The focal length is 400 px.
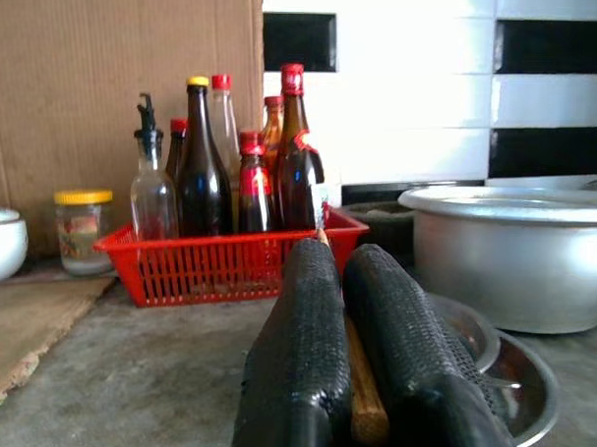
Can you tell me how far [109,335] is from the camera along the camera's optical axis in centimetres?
38.9

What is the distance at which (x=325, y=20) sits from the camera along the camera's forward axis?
2.124 feet

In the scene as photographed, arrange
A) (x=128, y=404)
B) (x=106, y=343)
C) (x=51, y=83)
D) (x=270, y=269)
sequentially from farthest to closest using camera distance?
(x=51, y=83) > (x=270, y=269) > (x=106, y=343) > (x=128, y=404)

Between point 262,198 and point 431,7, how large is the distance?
18.77 inches

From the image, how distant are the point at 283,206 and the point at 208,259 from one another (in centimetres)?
11.0

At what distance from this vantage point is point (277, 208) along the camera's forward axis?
490 millimetres

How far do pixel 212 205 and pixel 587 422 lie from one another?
1.298 ft

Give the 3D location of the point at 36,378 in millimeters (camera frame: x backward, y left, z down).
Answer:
(-317, 205, 122)

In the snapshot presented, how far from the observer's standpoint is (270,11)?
63.2 cm

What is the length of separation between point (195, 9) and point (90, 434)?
22.56 inches

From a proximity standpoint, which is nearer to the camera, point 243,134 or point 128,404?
point 128,404

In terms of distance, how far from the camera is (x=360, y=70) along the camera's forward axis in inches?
26.46

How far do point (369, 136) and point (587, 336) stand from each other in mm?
444

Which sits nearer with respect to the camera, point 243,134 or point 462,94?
point 243,134

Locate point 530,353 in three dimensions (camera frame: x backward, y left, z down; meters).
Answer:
(-0.274, -0.161, 0.090)

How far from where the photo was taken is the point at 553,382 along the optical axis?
242 mm

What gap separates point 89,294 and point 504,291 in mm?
459

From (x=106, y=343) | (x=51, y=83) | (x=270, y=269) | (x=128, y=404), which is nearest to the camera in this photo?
(x=128, y=404)

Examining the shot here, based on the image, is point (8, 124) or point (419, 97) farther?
point (419, 97)

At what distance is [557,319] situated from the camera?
0.35 meters

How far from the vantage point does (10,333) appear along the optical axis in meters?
0.38

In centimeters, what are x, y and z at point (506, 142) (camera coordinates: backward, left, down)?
(-73.6, -38.6, -15.0)

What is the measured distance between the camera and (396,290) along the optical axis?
0.234ft
